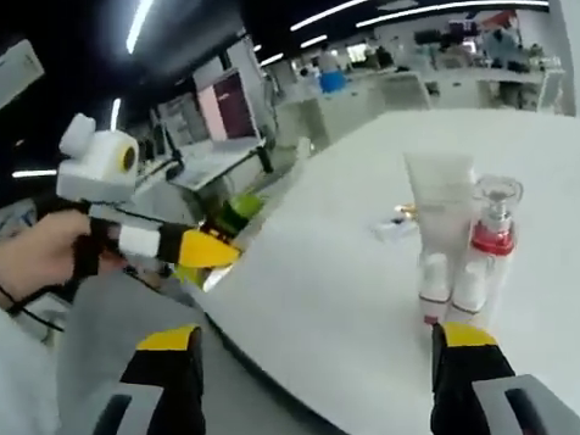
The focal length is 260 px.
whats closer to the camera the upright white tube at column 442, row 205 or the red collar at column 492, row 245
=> the red collar
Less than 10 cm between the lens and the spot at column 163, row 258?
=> no
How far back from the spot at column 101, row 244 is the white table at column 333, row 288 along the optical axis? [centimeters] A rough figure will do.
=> about 16 cm
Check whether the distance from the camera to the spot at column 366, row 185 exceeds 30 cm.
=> yes
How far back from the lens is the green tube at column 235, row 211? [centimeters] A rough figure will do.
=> about 20 cm
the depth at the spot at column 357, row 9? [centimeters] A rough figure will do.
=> about 370 cm
